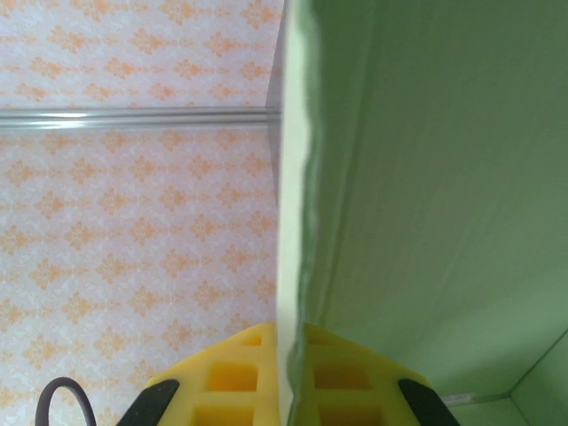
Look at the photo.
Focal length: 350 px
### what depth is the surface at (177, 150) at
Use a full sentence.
The surface at (177, 150) appears at a camera distance of 77.8 centimeters.

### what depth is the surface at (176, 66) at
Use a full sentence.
The surface at (176, 66) appears at a camera distance of 64.9 centimeters.

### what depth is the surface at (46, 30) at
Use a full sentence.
The surface at (46, 30) appears at a camera distance of 53.6 centimeters.

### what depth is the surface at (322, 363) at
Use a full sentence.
The surface at (322, 363) appears at a camera distance of 6.9 centimeters.

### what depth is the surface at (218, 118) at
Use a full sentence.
The surface at (218, 118) appears at a camera distance of 79.7 centimeters.

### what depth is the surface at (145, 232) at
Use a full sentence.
The surface at (145, 232) appears at a camera distance of 71.7 centimeters.

